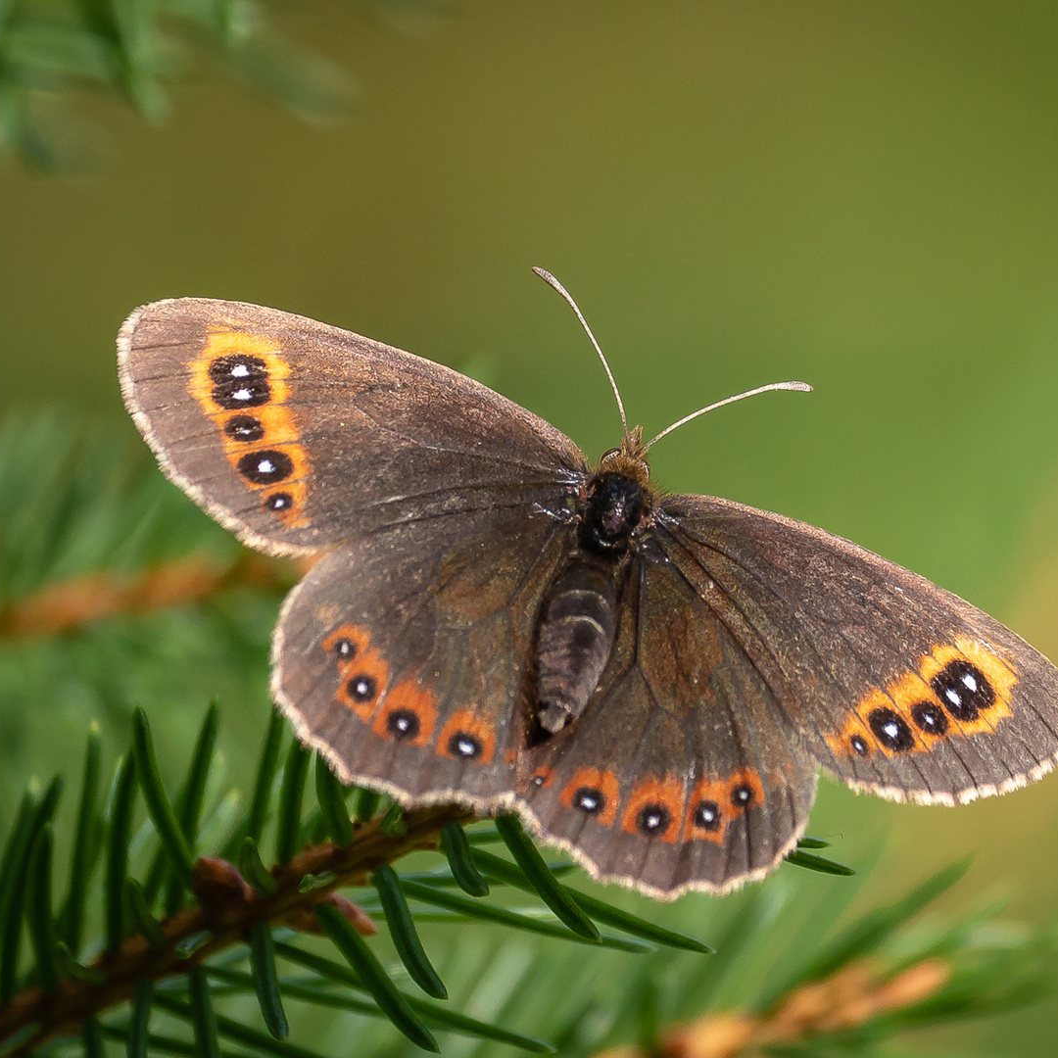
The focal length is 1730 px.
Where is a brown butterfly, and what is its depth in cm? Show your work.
Location: (570, 614)
Endpoints: (126, 396), (1007, 791)
Span in pixels = √((1007 − 126)² + (791 − 396)²) = 965 px
Actual span ≈ 4.6 cm
Depth = focal length × actual span / span in pixels = 1730 × 4.6 / 965 = 8.2 cm
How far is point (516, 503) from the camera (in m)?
0.09
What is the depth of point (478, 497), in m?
0.09
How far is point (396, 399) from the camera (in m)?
0.09
